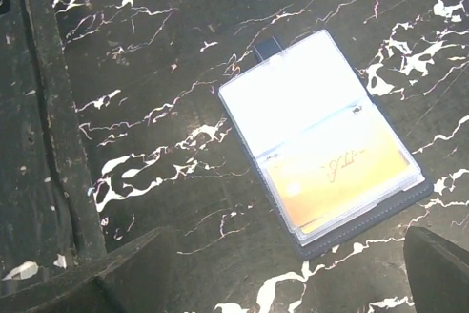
Q: how long is the thing, the yellow-orange credit card
Answer in m.
A: 0.089
Q: Can you tell how far the yellow-orange credit card is from the camera, in m?
A: 0.286
Q: Estimate the yellow-orange credit card's real width, not how big it looks in the image. Answer in m.
A: 0.061
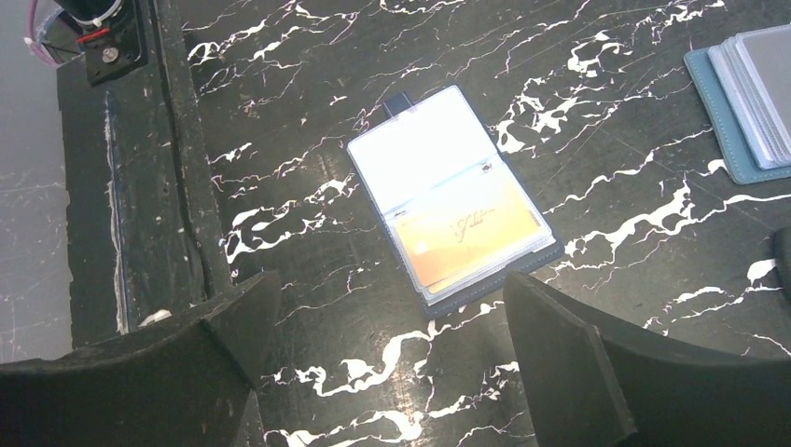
Q: Can you tell how far the yellow-orange credit card is from the camera, in m?
A: 0.275
